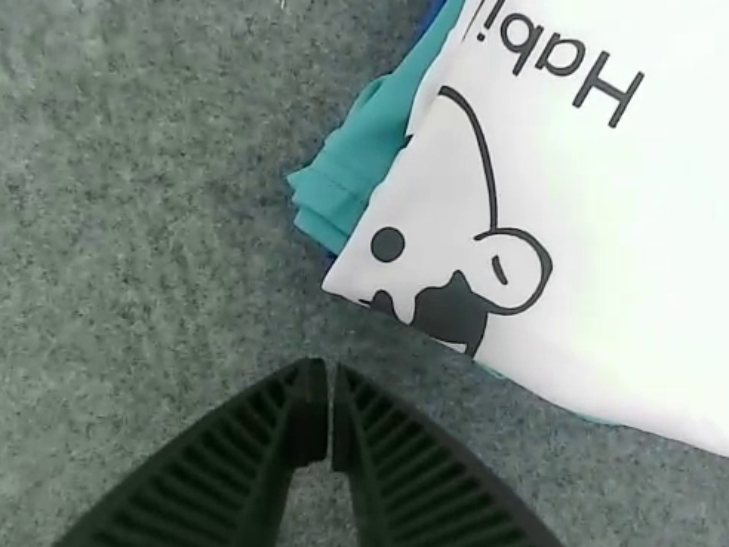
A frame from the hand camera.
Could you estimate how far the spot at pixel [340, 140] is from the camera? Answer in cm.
Its depth is about 21.8 cm.
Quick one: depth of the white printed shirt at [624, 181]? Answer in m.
Roughly 0.203 m from the viewpoint.
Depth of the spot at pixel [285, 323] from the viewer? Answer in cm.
Close to 24.9 cm.
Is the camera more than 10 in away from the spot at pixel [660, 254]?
no
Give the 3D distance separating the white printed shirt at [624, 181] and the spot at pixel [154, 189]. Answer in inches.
It comes to 6.3 in.
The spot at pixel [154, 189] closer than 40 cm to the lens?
yes
